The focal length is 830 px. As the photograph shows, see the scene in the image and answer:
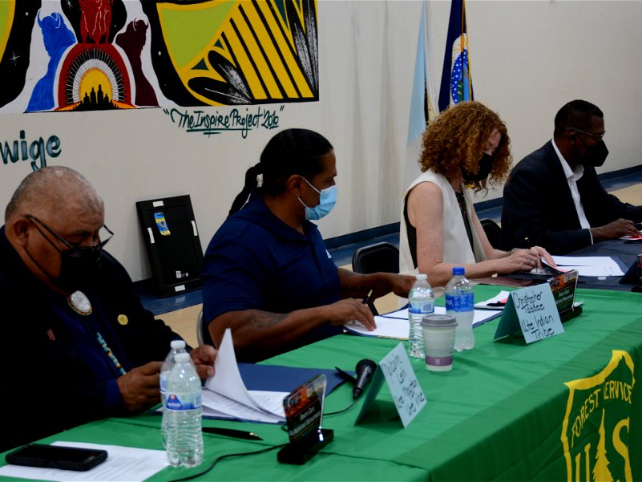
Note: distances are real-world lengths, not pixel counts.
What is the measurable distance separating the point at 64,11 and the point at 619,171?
8.93 m

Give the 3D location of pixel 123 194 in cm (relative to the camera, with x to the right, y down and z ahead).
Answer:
(-124, -29, 520)

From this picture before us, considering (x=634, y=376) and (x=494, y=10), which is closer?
(x=634, y=376)

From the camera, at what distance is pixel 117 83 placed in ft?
16.6

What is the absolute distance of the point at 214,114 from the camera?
18.8ft

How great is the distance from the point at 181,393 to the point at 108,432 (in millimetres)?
276

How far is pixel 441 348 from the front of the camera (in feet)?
6.28

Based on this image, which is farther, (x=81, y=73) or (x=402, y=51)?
(x=402, y=51)

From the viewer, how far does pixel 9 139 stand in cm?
451

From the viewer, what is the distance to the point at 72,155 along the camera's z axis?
15.9ft

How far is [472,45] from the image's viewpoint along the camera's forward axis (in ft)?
26.8

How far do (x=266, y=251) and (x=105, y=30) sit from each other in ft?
10.0

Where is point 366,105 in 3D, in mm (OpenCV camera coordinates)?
(388, -1150, 7005)

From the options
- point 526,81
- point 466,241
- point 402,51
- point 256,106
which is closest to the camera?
point 466,241

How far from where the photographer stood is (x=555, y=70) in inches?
389

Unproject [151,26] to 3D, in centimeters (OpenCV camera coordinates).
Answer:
(-107, -136, 524)

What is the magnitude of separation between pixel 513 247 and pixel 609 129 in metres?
8.26

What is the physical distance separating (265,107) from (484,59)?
10.4 feet

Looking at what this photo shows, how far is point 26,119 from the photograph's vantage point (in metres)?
4.57

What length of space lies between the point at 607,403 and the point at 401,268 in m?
1.35

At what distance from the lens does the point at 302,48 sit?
627cm

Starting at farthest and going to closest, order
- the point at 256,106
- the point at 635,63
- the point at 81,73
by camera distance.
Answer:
the point at 635,63, the point at 256,106, the point at 81,73

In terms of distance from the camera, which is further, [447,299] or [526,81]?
[526,81]
